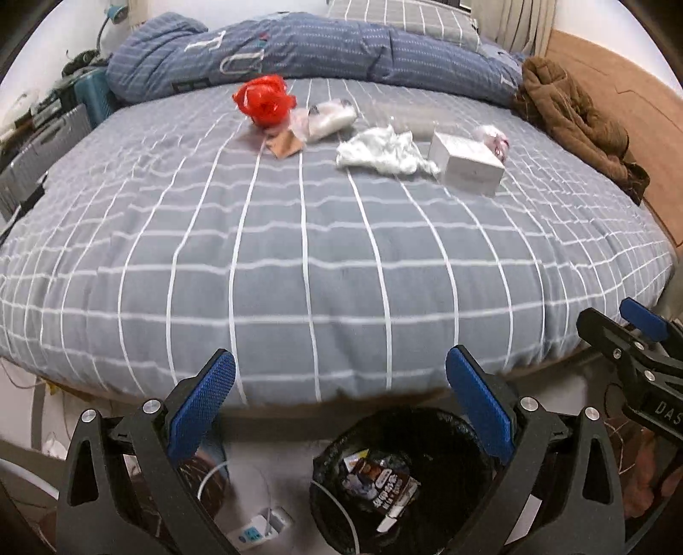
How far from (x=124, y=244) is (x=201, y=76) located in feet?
2.73

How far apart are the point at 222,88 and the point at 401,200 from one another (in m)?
0.79

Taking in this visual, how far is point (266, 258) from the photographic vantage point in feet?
0.55

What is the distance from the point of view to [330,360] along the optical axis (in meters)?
0.15

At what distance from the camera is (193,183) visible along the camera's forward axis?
226 mm

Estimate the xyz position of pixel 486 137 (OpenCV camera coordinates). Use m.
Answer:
(0.211, -0.204, 0.292)

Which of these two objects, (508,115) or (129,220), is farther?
(508,115)

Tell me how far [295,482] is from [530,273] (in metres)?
0.60

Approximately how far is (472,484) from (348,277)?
428mm

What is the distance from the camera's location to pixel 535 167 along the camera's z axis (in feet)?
1.14

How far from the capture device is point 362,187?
0.23 metres

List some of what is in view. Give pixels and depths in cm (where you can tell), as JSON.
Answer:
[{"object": "clear plastic wrapper", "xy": [327, 120]}, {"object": "white power strip", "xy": [256, 530]}, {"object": "red plastic bag", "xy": [265, 100], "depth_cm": 23.1}]

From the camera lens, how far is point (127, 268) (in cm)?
15.4

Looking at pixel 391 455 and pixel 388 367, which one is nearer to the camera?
pixel 388 367

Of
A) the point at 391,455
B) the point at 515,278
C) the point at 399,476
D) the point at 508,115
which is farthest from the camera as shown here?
the point at 508,115

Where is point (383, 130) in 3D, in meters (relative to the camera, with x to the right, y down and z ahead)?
(0.047, -0.159, 0.244)

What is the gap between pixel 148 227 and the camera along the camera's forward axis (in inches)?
7.09

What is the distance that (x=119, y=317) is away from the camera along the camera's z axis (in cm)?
14.1
